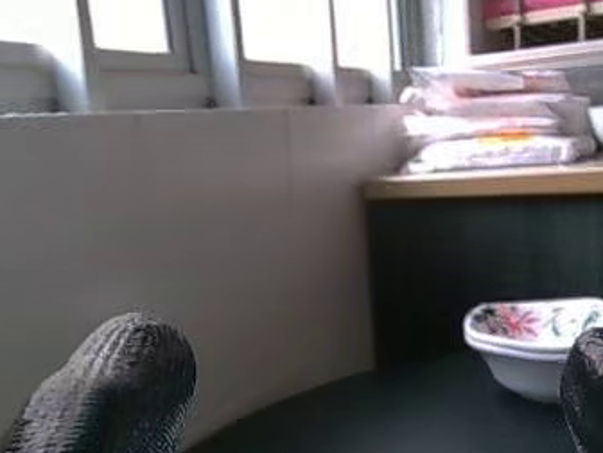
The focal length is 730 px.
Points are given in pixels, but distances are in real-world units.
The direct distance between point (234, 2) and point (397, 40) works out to 483 mm.
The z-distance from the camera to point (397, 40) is 1190 mm.
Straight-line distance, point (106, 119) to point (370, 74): 655 mm.
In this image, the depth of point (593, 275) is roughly 774 mm.
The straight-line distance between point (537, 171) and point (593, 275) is 127 mm.
